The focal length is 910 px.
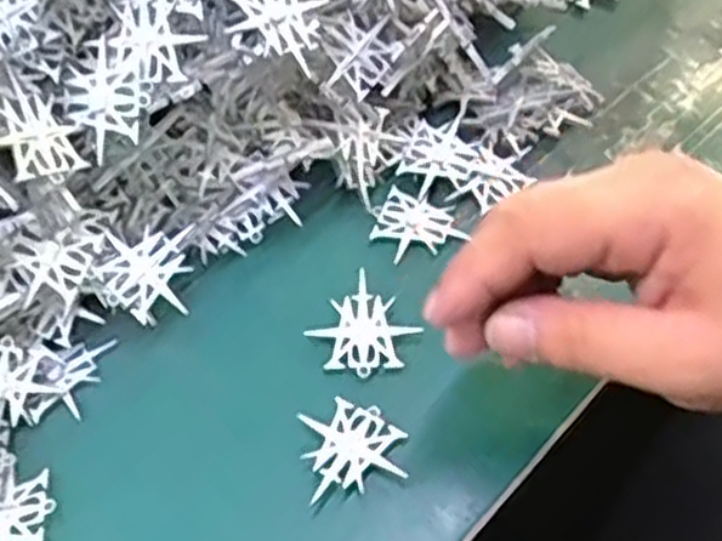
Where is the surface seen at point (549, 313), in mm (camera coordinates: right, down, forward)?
(53, 12, 258)

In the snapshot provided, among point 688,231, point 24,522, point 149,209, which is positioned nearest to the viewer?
point 688,231

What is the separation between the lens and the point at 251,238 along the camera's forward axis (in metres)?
0.358

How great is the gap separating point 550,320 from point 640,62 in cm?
20.1

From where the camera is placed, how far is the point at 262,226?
14.12 inches

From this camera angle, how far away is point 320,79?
35.9cm

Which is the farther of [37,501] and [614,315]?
[37,501]

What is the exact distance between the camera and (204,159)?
1.149 feet

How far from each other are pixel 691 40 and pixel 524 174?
0.363 ft

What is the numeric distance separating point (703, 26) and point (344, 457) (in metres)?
0.260

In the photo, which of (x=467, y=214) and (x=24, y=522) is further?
(x=467, y=214)

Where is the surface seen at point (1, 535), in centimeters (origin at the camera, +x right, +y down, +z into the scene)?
(-12.0, 8.9, 29.8)

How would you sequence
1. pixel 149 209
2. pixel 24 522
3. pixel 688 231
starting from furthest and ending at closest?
pixel 149 209 > pixel 24 522 > pixel 688 231

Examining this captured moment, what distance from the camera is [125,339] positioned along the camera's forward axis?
0.342 metres

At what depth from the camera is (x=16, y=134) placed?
28.8 cm

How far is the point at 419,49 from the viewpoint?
361 mm

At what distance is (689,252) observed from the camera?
0.241 m

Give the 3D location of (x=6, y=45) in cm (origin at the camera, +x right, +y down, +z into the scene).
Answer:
(-12.0, -7.6, 30.1)

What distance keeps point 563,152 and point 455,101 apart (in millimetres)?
51

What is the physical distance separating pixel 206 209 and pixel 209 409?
0.257 feet

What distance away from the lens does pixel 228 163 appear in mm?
353

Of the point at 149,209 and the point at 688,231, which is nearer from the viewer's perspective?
the point at 688,231

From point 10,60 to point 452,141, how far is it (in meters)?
0.173
